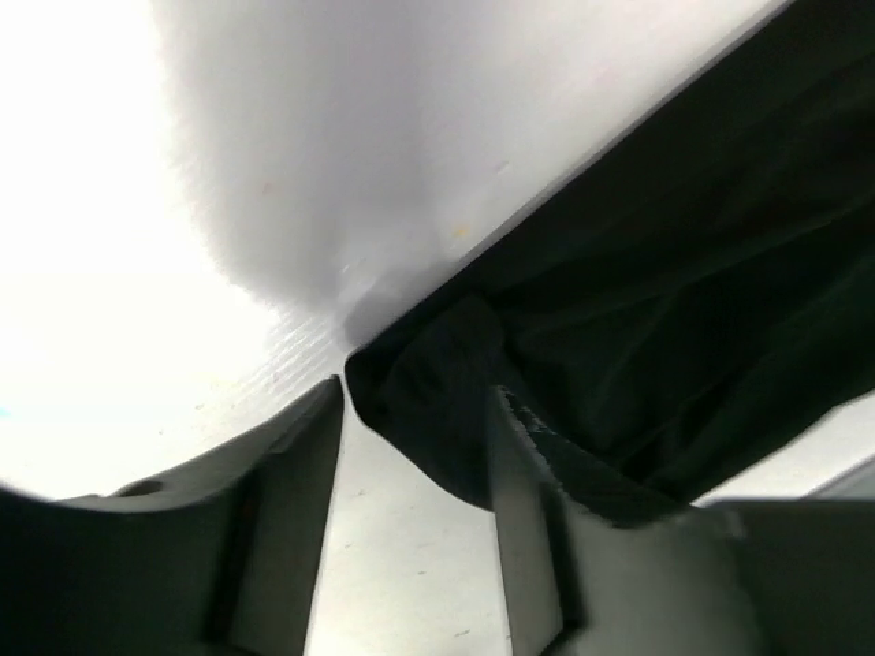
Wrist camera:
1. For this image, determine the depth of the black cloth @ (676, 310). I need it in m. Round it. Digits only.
0.19
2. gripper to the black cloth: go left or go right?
right
